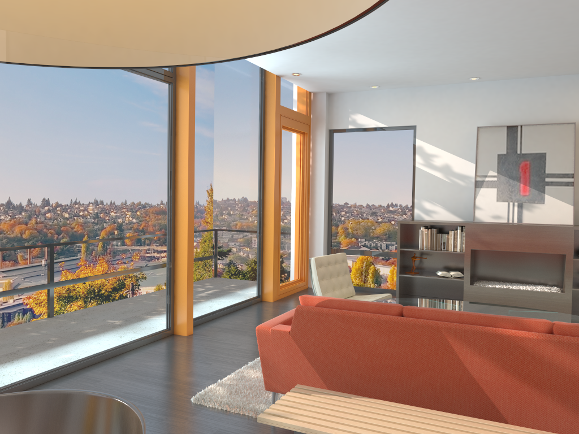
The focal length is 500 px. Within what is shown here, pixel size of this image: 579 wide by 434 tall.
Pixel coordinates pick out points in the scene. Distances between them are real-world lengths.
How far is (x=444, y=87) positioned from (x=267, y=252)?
353 centimetres

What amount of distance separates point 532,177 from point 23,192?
19.5 ft

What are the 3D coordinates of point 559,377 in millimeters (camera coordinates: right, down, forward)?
(1341, 818, 2491)

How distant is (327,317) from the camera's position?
2.98 metres

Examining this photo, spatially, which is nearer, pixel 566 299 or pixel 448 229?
pixel 566 299

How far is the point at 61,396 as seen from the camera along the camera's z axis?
1270mm

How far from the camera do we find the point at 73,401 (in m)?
1.27

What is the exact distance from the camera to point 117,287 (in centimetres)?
458

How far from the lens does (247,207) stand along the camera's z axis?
22.0 ft

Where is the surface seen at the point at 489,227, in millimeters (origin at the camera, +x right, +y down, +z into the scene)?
(2581, 192, 6475)

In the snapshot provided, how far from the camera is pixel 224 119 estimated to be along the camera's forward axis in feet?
20.1

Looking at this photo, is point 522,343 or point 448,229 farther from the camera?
point 448,229

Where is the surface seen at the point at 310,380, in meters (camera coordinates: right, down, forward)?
(0.13, 1.05, 3.13)

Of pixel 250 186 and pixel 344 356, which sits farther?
pixel 250 186

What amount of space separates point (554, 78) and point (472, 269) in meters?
2.80

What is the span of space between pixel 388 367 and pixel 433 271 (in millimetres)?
4680

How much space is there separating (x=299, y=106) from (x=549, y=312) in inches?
187

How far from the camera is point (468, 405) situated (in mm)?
2729

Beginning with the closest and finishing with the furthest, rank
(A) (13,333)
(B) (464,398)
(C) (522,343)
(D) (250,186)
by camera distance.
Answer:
(C) (522,343) → (B) (464,398) → (A) (13,333) → (D) (250,186)

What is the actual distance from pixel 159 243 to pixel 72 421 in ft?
12.8

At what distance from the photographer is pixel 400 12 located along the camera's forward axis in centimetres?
451

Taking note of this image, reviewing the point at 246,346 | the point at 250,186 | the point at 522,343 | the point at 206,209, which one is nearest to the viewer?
the point at 522,343

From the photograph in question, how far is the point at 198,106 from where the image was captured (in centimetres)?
563
